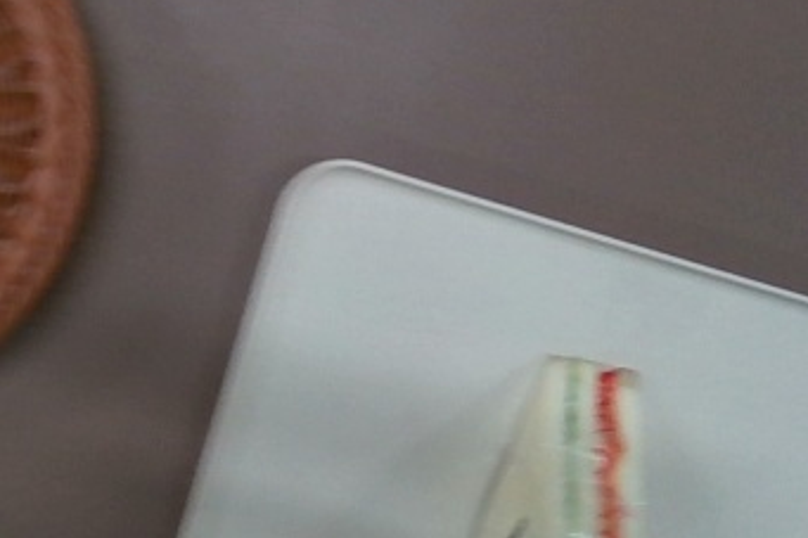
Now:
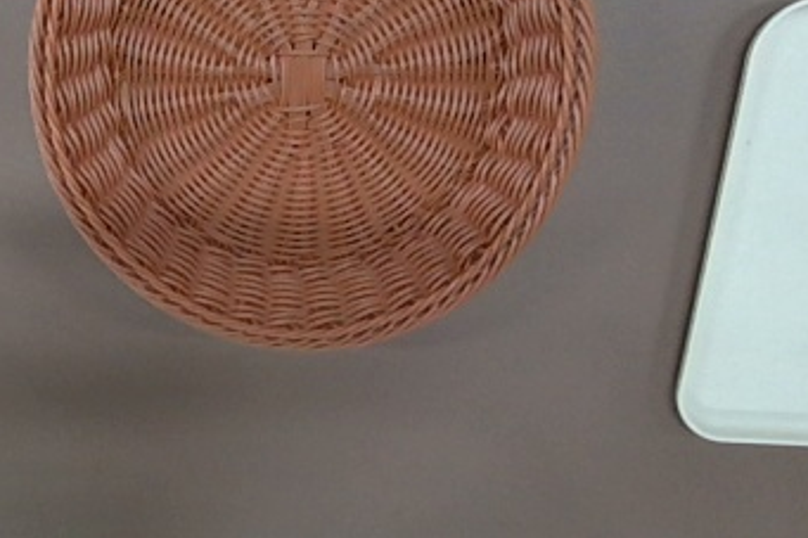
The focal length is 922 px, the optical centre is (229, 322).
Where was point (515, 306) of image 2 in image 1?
[29, 410]
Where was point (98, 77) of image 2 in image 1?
out of view
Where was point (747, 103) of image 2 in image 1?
[281, 252]
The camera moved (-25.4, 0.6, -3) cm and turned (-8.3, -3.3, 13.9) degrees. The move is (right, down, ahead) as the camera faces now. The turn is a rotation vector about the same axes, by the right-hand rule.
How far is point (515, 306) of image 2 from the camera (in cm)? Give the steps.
Match in image 1: (29, 410)
Lens distortion: small
Without the rotation = (29, 410) rotated by (8.3, 3.3, -13.9) degrees = (95, 316)
Disparity in x = 95 - 515 = -420 px
Pixels from centre = 95 - 229 = -134 px
Depth = (focal length × move right - pixels from centre × move ahead) / disparity = (922 × (-25.4) - (-134) × (-3)) / (-420) = (-23418.8 - 402) / (-420) = -23820.8 / (-420) = 56.7 cm
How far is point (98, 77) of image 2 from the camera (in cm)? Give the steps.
Match in image 1: out of view, so can't triangulate
Depth by eye ≈ 51.6 cm
